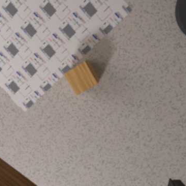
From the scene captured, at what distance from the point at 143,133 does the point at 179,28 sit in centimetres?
20.6

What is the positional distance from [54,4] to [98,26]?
0.092 metres

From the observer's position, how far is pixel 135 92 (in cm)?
41.8

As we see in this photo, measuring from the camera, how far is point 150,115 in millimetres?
424

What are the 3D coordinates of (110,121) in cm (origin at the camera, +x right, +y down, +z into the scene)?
(3.5, 5.8, 43.5)

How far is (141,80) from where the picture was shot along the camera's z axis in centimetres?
41.2

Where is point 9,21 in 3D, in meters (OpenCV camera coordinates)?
(-0.168, -0.143, 0.415)

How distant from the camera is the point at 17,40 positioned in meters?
0.421

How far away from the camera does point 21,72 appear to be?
433mm

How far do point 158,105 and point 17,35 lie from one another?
12.16 inches

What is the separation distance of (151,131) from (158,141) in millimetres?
26

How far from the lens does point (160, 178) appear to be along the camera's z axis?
44.8 centimetres

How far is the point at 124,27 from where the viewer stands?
1.299 ft

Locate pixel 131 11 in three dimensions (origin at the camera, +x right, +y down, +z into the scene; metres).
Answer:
(0.069, -0.146, 0.389)

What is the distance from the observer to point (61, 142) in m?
0.455

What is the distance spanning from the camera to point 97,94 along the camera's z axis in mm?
426
